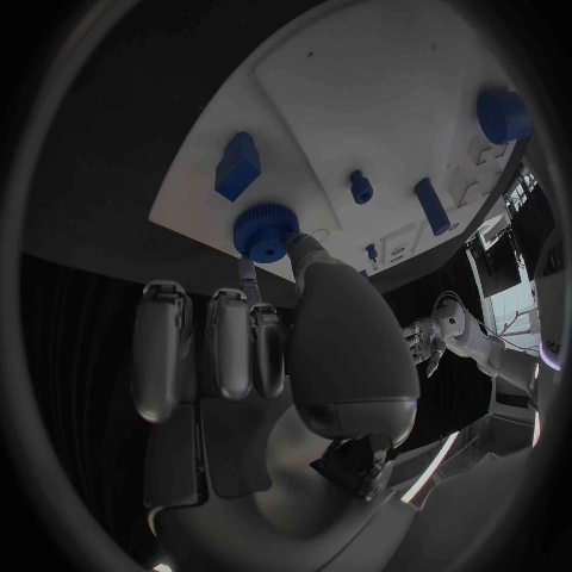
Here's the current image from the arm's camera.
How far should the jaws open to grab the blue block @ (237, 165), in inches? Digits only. 1.0
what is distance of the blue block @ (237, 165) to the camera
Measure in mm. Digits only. 62
